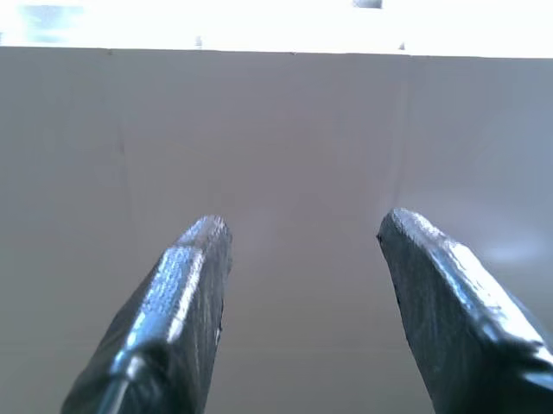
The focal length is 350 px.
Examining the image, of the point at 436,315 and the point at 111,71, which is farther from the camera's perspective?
the point at 111,71

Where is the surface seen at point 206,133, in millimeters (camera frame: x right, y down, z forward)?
(-47, -47, 239)

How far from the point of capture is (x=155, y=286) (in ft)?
0.22

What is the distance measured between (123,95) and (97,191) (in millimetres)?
74

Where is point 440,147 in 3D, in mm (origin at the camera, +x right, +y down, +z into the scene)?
(114, -37, 241)

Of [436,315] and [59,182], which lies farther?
[59,182]

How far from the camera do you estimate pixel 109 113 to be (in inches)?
9.30

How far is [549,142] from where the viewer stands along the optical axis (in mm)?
238

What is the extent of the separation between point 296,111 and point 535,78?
0.15 meters

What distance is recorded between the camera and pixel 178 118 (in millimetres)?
236

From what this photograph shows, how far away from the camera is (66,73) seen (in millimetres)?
228

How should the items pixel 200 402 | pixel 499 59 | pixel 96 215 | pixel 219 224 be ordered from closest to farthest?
pixel 200 402
pixel 219 224
pixel 499 59
pixel 96 215

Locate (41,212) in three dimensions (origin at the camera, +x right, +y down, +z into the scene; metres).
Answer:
(-0.178, 0.008, 0.265)

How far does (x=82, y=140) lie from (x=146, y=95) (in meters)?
0.06

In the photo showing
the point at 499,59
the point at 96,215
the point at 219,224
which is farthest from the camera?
the point at 96,215

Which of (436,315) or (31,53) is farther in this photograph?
(31,53)

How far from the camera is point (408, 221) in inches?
3.50

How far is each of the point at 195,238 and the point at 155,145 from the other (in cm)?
18.1

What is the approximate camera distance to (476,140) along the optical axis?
0.24 meters

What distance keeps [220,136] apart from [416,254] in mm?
184

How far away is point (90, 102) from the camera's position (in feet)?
0.77

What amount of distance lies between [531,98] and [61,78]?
0.31 meters

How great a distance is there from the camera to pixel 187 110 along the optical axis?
0.23 m
